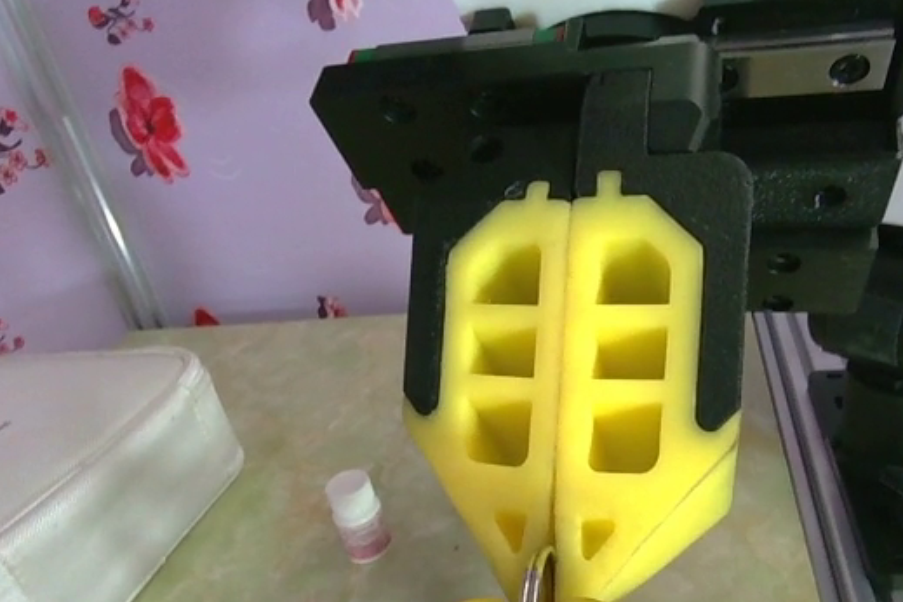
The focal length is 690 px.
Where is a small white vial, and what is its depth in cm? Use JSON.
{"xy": [354, 498], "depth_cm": 38.8}
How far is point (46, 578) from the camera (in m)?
0.349
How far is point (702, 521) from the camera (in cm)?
10.3
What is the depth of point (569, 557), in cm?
9.8
